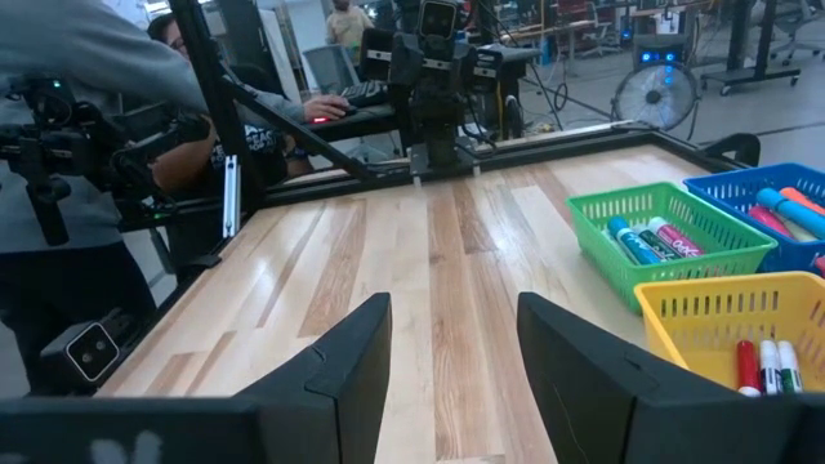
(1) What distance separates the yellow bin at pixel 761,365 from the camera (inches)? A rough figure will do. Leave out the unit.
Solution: 11
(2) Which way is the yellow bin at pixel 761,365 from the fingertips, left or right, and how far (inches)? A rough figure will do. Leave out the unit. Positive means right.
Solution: 8
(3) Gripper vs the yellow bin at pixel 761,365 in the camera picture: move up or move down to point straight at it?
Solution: down
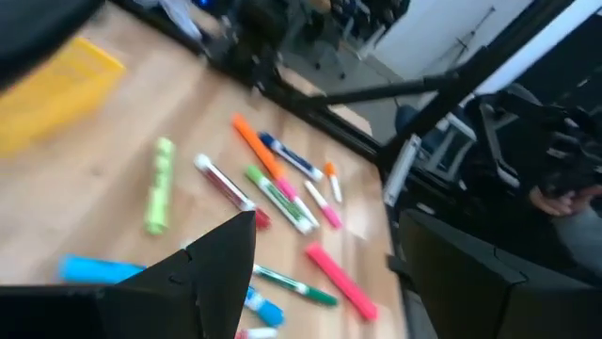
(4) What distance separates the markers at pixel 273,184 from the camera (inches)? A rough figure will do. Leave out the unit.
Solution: 17
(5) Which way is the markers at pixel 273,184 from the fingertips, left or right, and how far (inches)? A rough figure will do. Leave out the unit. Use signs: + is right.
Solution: -2
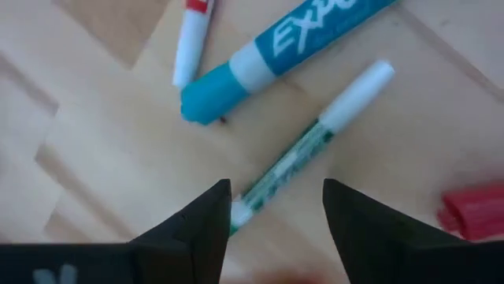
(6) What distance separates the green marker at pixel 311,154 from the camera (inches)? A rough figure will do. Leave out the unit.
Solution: 4
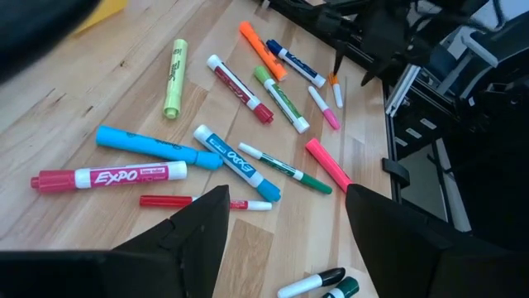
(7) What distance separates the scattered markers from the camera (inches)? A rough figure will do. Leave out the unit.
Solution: 12
